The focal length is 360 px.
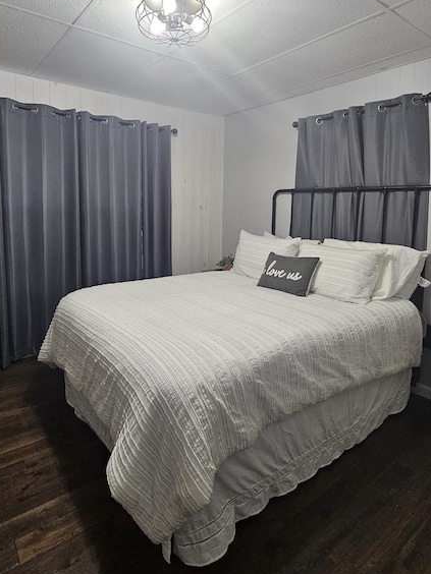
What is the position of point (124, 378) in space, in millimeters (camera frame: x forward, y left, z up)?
(1529, 375, -361)

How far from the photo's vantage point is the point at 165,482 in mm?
1348

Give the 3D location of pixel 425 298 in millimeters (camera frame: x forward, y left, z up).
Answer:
(2673, -1506, -62)

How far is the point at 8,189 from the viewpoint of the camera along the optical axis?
2752 millimetres

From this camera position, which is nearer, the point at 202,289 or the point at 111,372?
the point at 111,372

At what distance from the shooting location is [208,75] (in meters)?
2.73

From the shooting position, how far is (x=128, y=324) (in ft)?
6.14

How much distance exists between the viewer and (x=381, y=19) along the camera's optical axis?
186 centimetres

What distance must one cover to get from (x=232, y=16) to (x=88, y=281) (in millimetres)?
2444

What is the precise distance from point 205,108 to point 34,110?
174cm

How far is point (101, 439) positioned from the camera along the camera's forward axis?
78.4 inches

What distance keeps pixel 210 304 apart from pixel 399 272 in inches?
51.8

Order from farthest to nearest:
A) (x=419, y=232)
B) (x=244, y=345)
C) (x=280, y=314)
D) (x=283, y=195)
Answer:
1. (x=283, y=195)
2. (x=419, y=232)
3. (x=280, y=314)
4. (x=244, y=345)

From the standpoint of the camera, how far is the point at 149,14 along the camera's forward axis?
1.65 metres

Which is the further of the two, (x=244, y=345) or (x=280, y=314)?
(x=280, y=314)

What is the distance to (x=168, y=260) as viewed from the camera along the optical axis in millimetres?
3815

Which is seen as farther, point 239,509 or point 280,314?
point 280,314

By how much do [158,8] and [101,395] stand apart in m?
1.84

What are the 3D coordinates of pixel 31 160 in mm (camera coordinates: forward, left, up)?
(2852, 1554, 1075)

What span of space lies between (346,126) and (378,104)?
29 cm

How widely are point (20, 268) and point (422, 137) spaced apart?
3275 mm

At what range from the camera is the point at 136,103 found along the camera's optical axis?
3358mm

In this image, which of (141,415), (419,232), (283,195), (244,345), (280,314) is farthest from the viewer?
(283,195)
